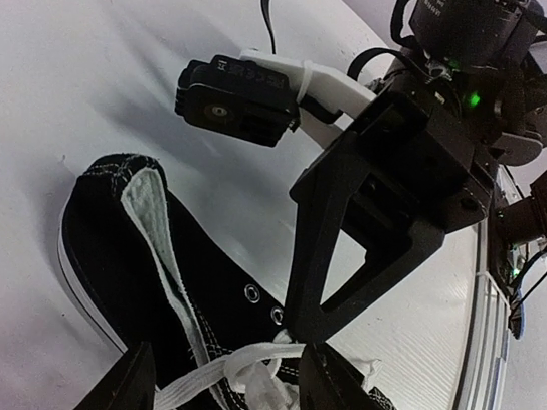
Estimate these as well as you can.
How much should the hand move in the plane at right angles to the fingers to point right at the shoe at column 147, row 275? left 3.3 centimetres, up 0.1 centimetres
